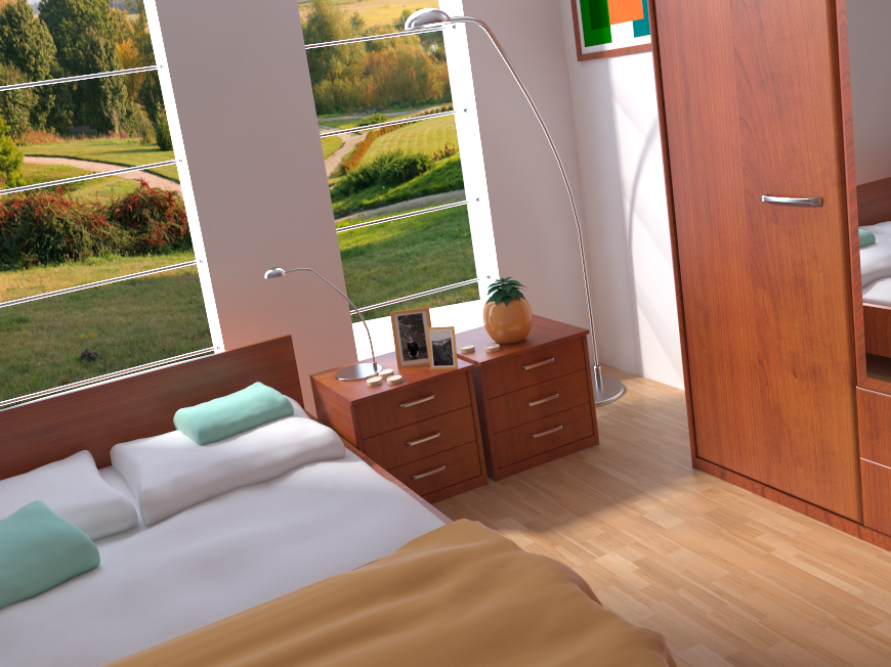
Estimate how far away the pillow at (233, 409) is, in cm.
288.6
